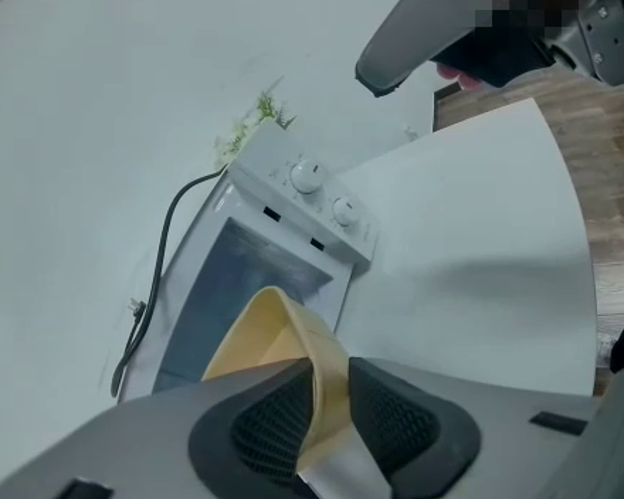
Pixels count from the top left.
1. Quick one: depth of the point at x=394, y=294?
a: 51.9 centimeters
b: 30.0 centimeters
b: 30.0 centimeters
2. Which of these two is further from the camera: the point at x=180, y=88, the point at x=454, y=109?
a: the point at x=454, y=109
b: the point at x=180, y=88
a: the point at x=454, y=109
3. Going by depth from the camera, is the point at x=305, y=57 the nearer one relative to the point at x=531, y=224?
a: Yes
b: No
b: No
